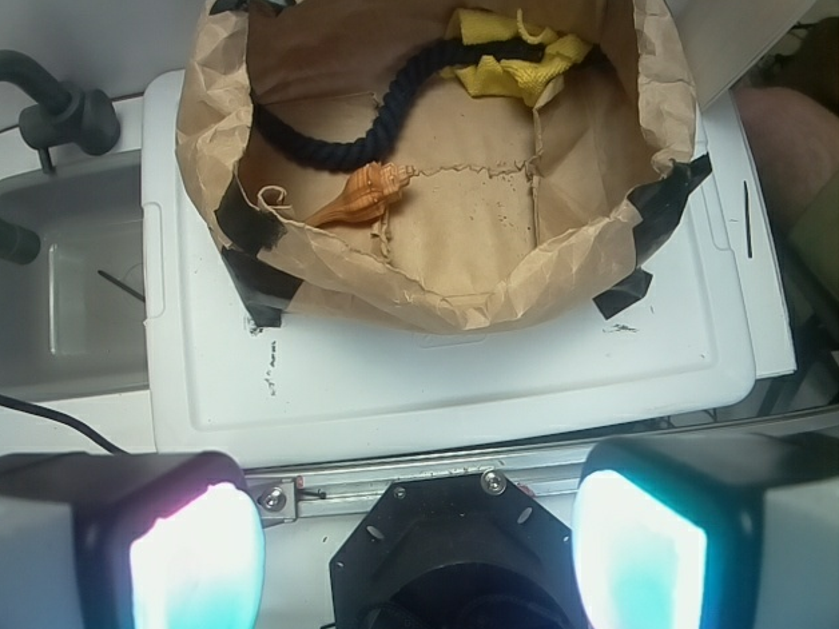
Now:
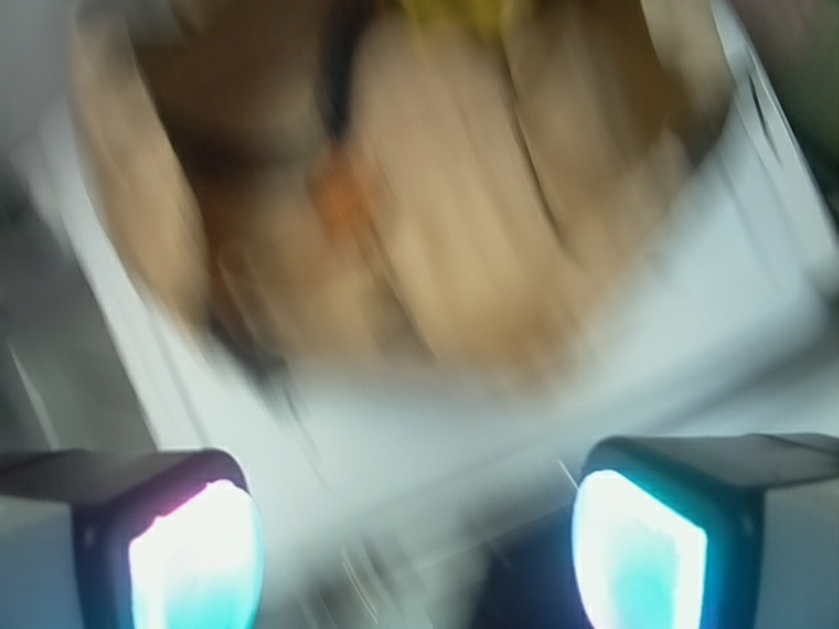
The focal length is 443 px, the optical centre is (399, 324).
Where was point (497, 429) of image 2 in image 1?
[430, 422]
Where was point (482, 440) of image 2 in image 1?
[415, 427]
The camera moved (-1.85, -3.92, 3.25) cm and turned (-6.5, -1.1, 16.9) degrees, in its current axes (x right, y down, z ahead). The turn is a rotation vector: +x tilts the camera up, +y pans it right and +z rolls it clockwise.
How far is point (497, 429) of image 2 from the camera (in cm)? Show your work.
Same point in image 1: (430, 422)
Lens distortion: small
Without the rotation = (430, 422) rotated by (6.5, 1.1, -16.9) degrees = (457, 357)
Parallax in y = 357 − 429 = -72 px
Pixels from centre = 357 − 324 = 33 px
Depth = (focal length × move down − pixels from centre × move ahead) / parallax = (443 × (-3.92) − 33 × 3.25) / (-72) = (-1736.56 − 107.25) / (-72) = -1843.81 / (-72) = 25.6 cm
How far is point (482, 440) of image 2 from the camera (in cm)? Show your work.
Same point in image 1: (415, 427)
Lens distortion: small
Without the rotation = (415, 427) rotated by (6.5, 1.1, -16.9) degrees = (445, 366)
Parallax in y = 366 − 440 = -74 px
Pixels from centre = 366 − 324 = 42 px
Depth = (focal length × move down − pixels from centre × move ahead) / parallax = (443 × (-3.92) − 42 × 3.25) / (-74) = (-1736.56 − 136.5) / (-74) = -1873.06 / (-74) = 25.3 cm
